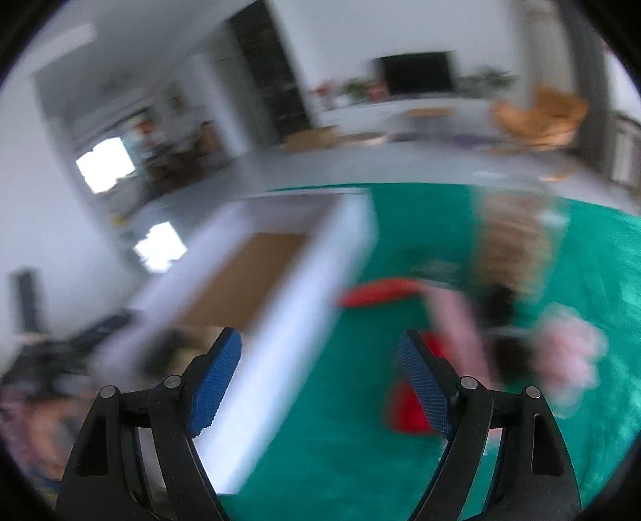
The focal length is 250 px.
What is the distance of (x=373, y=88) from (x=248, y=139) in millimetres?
2290

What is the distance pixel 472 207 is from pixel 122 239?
12.669 feet

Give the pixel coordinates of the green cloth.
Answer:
(592, 249)

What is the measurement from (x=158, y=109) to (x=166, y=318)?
489.8 centimetres

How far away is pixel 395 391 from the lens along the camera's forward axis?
246mm

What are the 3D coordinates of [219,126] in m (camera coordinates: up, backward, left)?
(2.308, -3.414, 1.621)

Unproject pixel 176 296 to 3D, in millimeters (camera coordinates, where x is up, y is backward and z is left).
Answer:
(-60, -431, 277)

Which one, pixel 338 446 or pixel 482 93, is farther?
pixel 482 93

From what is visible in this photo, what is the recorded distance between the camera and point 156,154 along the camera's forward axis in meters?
3.614

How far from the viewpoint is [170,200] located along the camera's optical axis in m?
3.499

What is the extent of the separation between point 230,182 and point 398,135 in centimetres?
214.1

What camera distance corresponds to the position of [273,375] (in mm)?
273

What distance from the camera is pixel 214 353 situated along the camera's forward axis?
88 millimetres

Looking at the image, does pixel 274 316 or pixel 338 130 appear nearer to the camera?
pixel 274 316

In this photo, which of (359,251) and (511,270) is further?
(359,251)

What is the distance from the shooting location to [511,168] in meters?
1.369

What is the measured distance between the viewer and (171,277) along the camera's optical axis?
417mm

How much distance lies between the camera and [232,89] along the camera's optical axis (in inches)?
117.14
